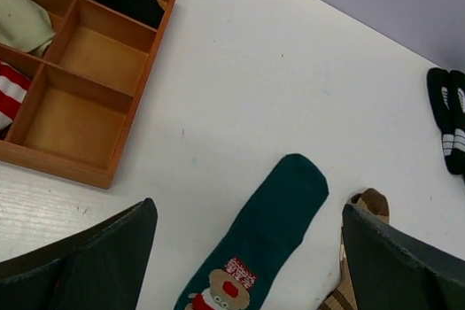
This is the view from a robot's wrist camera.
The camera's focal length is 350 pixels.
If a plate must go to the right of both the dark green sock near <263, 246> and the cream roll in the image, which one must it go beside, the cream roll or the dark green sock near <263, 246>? the dark green sock
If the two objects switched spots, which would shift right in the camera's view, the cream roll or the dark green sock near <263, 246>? the cream roll
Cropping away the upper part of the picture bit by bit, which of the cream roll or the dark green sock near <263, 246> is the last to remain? the dark green sock
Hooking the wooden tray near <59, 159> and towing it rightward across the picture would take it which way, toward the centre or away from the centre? toward the centre
